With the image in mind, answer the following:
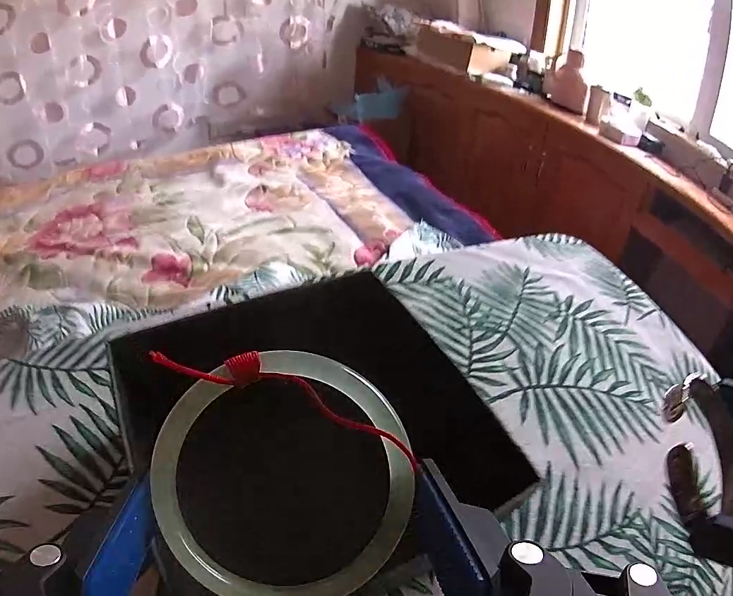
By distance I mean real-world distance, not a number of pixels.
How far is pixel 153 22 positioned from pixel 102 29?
214 mm

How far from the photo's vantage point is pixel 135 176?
3.385ft

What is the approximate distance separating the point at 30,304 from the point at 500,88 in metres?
1.557

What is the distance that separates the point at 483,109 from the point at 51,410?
1616mm

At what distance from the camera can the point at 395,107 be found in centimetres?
172.3

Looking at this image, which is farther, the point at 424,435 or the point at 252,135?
the point at 252,135

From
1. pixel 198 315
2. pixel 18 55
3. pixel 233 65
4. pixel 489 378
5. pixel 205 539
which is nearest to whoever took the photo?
pixel 205 539

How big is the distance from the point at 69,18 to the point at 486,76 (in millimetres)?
1622

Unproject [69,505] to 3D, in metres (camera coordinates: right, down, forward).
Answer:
(-0.131, 0.091, 0.144)

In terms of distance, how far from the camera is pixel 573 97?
134.5 cm

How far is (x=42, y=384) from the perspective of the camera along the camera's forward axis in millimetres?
190

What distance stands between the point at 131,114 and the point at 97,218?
1003mm

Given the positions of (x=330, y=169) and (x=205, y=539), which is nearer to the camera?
(x=205, y=539)

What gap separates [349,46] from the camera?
1903 mm

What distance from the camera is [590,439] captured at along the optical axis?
0.729 feet

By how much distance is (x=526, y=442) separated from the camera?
215 millimetres

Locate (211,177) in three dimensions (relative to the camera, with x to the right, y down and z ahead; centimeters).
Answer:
(-39.0, -32.4, 105.4)

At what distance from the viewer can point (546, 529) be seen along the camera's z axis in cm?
17.6

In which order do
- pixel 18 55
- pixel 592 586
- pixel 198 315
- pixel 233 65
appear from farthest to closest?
pixel 233 65 > pixel 18 55 > pixel 198 315 > pixel 592 586

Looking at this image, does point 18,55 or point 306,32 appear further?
point 306,32

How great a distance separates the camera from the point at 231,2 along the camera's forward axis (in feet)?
4.875

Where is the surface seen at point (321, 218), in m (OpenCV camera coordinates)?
(-0.094, -0.174, 0.934)

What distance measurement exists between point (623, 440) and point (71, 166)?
202.9 centimetres
